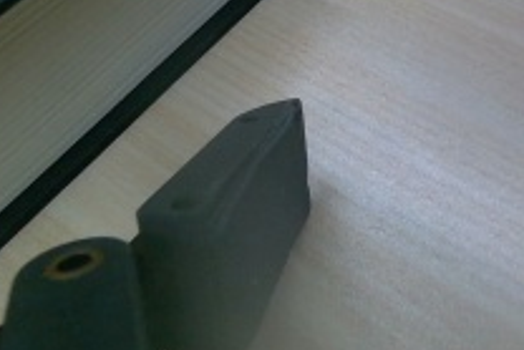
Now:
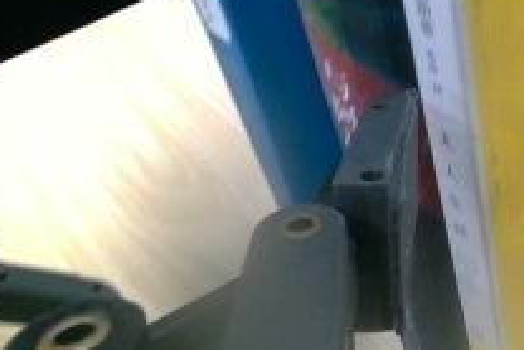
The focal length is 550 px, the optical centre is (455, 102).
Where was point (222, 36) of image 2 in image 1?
out of view
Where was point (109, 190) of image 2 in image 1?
out of view
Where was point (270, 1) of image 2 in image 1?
out of view
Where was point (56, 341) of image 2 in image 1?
on the gripper
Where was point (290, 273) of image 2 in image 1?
on the gripper
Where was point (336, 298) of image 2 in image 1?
on the gripper
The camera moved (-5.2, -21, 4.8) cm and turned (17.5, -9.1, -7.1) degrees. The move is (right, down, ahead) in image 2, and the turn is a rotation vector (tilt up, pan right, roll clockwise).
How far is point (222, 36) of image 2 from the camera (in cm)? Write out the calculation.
In image 1: out of view, so can't triangulate
Depth by eye ≈ 17.0 cm
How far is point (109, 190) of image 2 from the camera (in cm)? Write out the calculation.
In image 1: out of view, so can't triangulate
Depth by eye ≈ 29.5 cm
